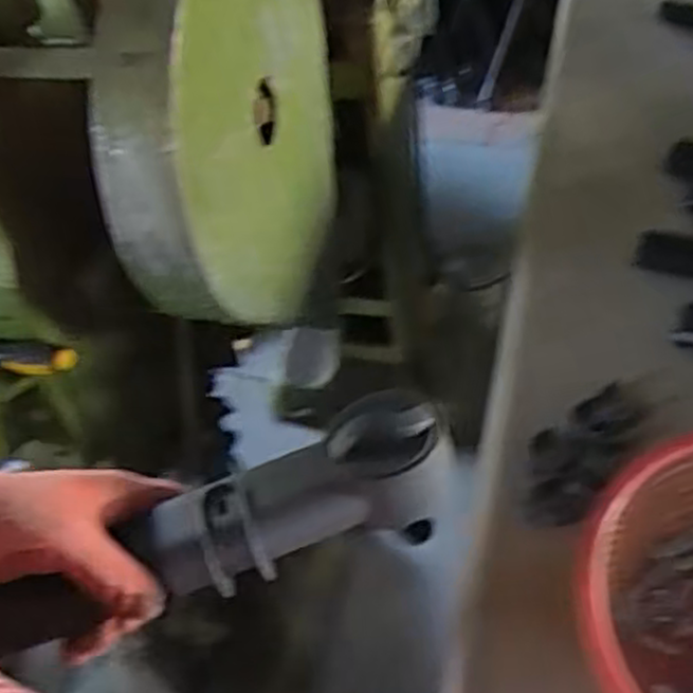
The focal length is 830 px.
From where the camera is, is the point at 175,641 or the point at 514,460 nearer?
the point at 514,460

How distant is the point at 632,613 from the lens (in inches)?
26.84

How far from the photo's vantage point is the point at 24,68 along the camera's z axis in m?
0.66

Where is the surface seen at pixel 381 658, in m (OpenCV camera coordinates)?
(0.058, 0.508, 1.371)

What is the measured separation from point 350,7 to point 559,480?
2.093 feet

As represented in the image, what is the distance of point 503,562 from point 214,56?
0.52 metres

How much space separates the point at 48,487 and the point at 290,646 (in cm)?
100.1

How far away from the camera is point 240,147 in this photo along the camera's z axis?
80.1 centimetres

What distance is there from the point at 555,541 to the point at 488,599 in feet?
0.26

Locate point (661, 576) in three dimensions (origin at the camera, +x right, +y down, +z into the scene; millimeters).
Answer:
(264, 192, 695)

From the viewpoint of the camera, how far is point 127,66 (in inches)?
25.48

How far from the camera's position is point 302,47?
0.90 m

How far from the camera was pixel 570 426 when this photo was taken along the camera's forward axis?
2.574ft

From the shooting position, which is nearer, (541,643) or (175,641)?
(541,643)

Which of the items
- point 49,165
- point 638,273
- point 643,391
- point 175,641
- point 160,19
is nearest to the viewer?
point 160,19

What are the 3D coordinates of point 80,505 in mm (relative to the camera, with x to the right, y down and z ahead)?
(-140, 83, 444)

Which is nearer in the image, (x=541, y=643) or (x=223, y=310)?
(x=541, y=643)

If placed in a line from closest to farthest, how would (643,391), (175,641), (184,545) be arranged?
1. (184,545)
2. (643,391)
3. (175,641)

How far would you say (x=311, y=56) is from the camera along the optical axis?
3.053 feet

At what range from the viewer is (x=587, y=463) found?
0.76 meters

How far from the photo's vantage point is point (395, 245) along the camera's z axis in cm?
171.4

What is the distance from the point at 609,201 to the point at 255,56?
1.693ft

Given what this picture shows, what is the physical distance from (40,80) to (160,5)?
118 mm
